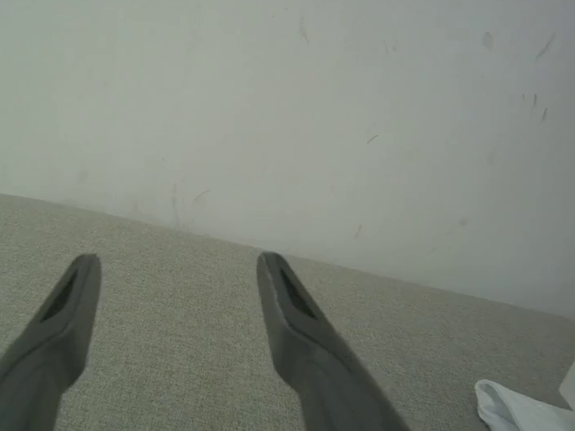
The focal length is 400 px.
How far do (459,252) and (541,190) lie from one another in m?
0.12

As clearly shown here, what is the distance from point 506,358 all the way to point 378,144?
25.7 centimetres

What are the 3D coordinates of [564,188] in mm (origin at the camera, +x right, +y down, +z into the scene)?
(330, -33, 560)

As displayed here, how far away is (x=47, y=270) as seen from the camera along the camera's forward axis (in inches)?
11.40

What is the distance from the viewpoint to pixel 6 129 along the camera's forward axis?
0.46 meters

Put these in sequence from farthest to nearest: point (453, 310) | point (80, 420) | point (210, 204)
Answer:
point (210, 204), point (453, 310), point (80, 420)

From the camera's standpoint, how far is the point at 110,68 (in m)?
0.44

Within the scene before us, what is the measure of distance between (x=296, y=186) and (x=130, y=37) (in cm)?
26.9

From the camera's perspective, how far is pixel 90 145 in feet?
1.56

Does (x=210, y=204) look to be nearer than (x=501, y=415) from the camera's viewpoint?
No

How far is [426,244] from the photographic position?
1.900 feet

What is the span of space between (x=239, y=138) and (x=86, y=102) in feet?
0.65

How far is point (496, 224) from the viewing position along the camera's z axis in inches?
22.61

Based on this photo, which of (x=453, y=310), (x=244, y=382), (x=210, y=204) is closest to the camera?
(x=244, y=382)

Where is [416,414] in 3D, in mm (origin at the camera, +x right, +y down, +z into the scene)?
(77, 123, 271)

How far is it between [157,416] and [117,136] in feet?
1.19

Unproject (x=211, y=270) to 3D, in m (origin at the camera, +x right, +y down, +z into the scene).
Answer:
(-0.069, 0.050, 0.361)

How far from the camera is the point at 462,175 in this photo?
0.54 m

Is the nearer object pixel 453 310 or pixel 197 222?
pixel 453 310

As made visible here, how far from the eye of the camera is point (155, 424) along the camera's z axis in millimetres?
214

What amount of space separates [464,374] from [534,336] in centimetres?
11.1

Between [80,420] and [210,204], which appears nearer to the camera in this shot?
[80,420]

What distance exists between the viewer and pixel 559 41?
472mm
